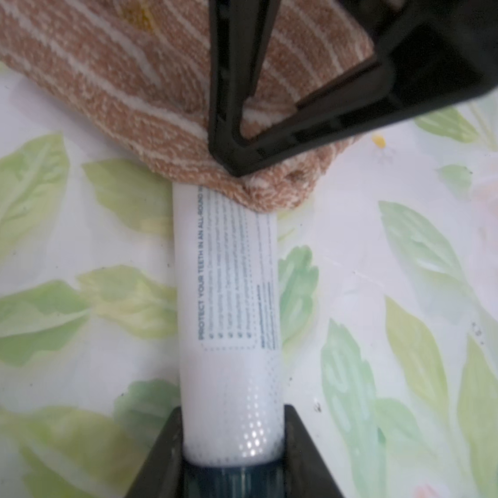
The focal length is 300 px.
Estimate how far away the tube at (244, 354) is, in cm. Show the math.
Physical size ~ 3.4 cm
Edges: (179, 357), (281, 353)
Size in pixels = sqrt((281 - 179)**2 + (357 - 353)**2) = 102 px
Depth = focal length * physical size / size in pixels = 300 * 3.4 / 102 = 10.0 cm
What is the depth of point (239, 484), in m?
0.077
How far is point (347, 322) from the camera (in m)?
0.119
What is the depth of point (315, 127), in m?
0.083
